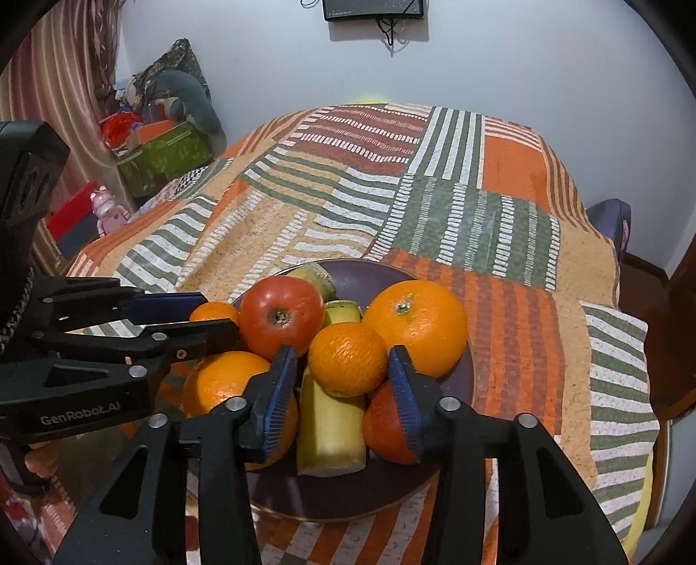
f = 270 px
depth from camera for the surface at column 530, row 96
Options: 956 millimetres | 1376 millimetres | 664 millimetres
664 millimetres
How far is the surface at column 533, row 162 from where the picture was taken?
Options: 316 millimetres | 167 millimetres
316 millimetres
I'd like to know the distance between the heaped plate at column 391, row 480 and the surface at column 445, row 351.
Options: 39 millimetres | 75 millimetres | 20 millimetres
75 millimetres
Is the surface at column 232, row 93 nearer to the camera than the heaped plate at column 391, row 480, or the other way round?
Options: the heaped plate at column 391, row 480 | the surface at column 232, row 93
the heaped plate at column 391, row 480
